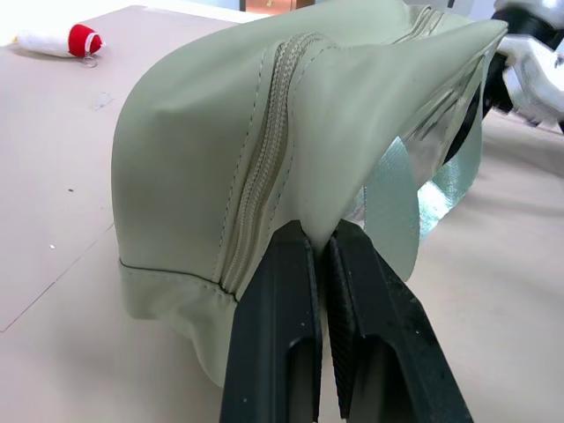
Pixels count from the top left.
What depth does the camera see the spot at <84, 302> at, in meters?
roughly 0.211m
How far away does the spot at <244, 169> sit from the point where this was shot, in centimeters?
roughly 10.4cm
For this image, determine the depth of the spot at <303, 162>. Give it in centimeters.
roughly 9.1cm
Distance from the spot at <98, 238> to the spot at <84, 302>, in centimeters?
roughly 5.4cm
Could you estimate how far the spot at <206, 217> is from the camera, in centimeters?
roughly 11.4cm
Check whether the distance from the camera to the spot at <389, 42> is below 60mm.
no
